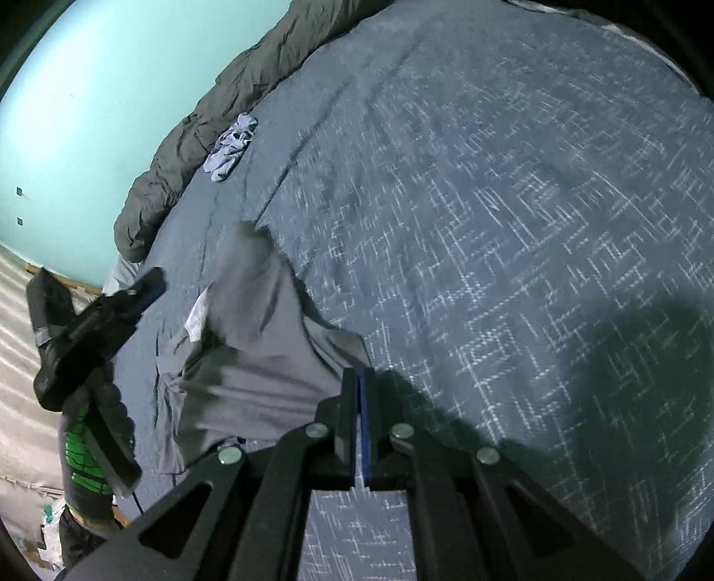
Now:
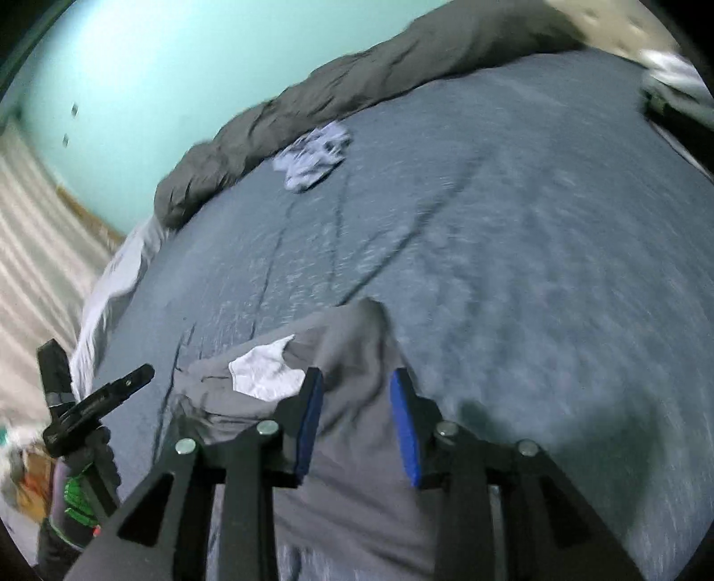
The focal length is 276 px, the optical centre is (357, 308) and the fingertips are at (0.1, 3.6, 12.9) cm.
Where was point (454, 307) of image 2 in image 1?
[312, 201]
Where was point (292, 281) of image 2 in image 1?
[219, 244]
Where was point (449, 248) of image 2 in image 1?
[311, 164]
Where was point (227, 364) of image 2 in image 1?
[184, 326]
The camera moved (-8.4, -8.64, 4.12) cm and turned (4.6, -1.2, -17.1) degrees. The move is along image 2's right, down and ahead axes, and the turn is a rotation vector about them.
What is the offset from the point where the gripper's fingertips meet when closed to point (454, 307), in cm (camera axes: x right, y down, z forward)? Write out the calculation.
Same point in image 1: (312, 201)
Lens distortion: small
With the camera's turn undone = (312, 201) rotated by (-4.6, 1.2, 17.1) degrees = (348, 218)
Disparity in x = 348 - 454 = -106 px
Pixels from centre = 348 - 357 = -9 px
Depth = (focal length · move right - pixels from centre · move ahead) / disparity = (276 · (-8.4) - (-9) · 4.12) / (-106) = (-2318.4 - (-37.08)) / (-106) = -2281.32 / (-106) = 21.5 cm
Right of the camera ≈ 7.9 cm
Down from the camera ≈ -0.1 cm
Offset = (right, down, depth) - fingertips = (7.9, -0.1, 21.5) - (0.1, 3.6, 12.9) = (7.8, -3.7, 8.6) cm
If I closed now, would that point be between the fingertips? no
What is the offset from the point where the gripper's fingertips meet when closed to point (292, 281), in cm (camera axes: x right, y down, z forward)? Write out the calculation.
Same point in image 1: (219, 244)
Lens distortion: too large to triangulate
Depth ≈ 33.4 cm
Right of the camera ≈ -8.0 cm
Down from the camera ≈ -3.4 cm
Offset = (right, down, depth) - fingertips = (-8.0, -3.4, 33.4) - (0.1, 3.6, 12.9) = (-8.1, -7.0, 20.5) cm
If I closed now, would that point be between the fingertips? no
